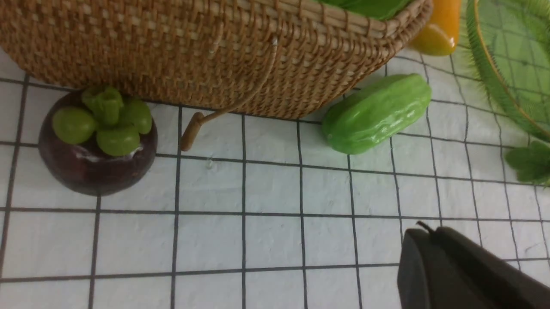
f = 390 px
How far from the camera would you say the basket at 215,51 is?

0.213m.

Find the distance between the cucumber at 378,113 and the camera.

0.317m.

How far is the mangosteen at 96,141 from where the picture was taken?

0.211m.

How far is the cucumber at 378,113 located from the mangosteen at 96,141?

0.211m.

